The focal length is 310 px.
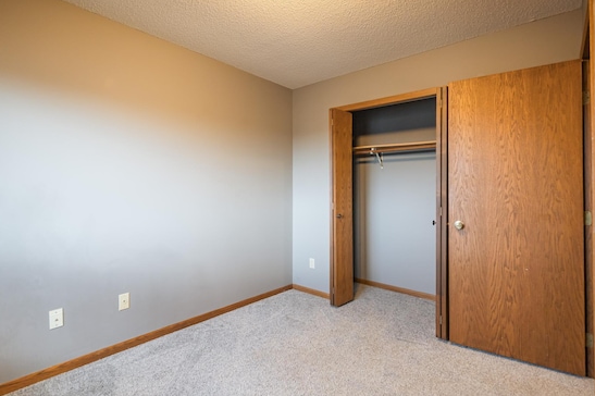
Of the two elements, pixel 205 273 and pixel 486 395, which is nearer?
pixel 486 395

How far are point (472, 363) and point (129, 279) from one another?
248cm

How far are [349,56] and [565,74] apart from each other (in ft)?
5.10

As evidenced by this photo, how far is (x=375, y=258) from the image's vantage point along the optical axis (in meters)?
3.72

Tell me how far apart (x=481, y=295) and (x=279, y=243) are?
6.58 ft

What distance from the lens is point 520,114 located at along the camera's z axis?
6.93ft

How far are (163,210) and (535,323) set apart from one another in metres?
2.78

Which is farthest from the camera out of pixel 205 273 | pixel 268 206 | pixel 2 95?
pixel 268 206

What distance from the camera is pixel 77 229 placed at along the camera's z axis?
2009 mm

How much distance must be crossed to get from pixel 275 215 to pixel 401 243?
1.45 m

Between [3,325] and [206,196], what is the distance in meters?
1.56

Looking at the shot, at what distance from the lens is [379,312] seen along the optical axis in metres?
2.96

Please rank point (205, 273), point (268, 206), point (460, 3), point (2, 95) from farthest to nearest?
point (268, 206) > point (205, 273) > point (460, 3) > point (2, 95)

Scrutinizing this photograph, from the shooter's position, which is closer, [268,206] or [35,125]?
[35,125]

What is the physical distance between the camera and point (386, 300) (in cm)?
328

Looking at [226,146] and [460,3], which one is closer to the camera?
[460,3]

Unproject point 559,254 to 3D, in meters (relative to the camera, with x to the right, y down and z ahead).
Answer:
(1.66, 0.36, 2.02)

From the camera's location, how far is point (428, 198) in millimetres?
3328

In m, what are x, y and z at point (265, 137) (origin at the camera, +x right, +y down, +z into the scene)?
(-0.35, -0.66, 3.38)

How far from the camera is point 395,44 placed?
8.55 ft

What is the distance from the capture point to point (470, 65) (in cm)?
257

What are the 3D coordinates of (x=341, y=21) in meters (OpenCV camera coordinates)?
(0.31, -1.28, 2.23)

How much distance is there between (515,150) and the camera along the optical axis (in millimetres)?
2131
